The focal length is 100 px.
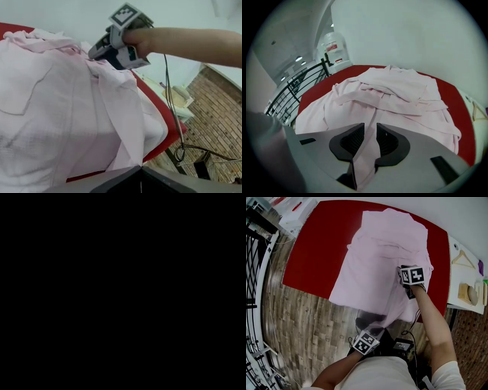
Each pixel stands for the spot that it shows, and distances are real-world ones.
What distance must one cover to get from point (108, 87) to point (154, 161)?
1.29 metres

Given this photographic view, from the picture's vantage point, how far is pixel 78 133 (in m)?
0.12

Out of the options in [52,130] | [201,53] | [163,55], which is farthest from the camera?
[163,55]

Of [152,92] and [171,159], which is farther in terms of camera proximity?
[171,159]

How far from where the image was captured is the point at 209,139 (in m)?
0.84

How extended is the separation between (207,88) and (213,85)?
10.2 cm

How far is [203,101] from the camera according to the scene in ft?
3.50

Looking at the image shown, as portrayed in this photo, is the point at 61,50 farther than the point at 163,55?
No

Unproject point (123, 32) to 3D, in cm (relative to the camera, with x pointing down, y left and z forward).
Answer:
(-14.9, -0.2, 21.8)

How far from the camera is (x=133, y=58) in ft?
0.77

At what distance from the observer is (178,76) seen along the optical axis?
1.25 metres

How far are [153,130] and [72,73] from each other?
0.24 m

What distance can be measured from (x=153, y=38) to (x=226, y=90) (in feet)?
4.64

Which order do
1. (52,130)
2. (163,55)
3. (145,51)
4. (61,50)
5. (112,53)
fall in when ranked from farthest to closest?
(163,55)
(61,50)
(112,53)
(145,51)
(52,130)

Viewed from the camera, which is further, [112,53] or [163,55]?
[163,55]

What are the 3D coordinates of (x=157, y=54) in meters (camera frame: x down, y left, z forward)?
(-0.479, -0.383, 1.021)

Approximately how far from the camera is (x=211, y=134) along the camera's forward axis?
0.84 metres

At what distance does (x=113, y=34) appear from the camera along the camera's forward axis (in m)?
0.23

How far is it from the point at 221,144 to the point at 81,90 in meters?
1.49

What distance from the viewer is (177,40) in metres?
0.18

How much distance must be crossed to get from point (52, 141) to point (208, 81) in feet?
5.39

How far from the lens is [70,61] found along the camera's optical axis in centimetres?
28.3

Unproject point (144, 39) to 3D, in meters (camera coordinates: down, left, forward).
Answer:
(-0.135, -0.049, 0.217)
